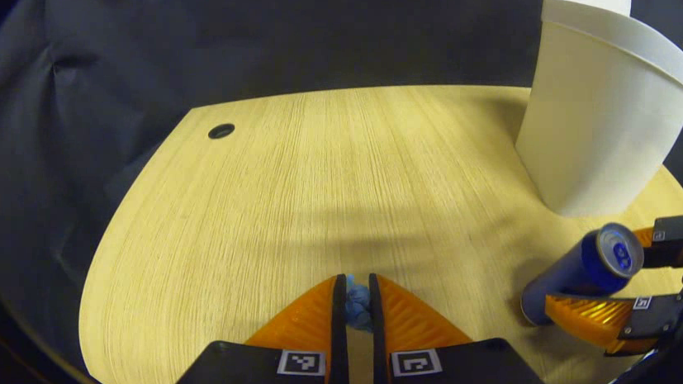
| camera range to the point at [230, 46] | 344mm. |
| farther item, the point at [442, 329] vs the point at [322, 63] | The point at [322, 63]. |
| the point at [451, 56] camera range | 415mm. |
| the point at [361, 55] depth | 406mm. |
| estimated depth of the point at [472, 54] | 404mm. |
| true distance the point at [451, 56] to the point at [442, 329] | 517mm. |
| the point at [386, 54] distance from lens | 410mm. |
